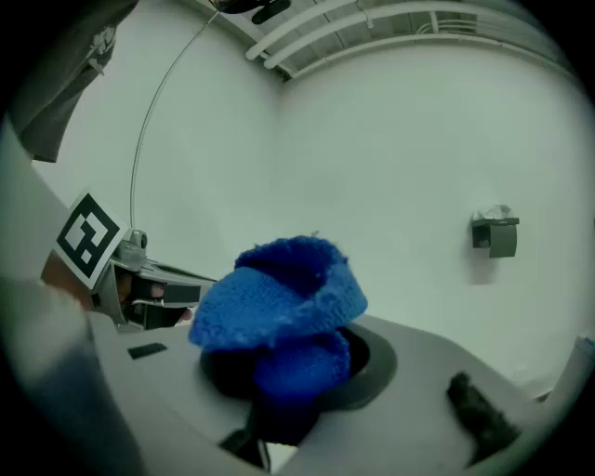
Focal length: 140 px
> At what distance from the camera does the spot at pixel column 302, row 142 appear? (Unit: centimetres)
76.2 cm
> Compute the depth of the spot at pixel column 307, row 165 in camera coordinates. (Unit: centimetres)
74.3 cm
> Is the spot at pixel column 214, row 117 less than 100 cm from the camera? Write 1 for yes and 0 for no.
1
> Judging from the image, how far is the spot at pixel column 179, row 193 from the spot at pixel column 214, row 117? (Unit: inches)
17.9 in
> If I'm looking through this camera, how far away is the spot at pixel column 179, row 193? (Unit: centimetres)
51.1 cm
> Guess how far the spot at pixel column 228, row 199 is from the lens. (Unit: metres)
0.695 m
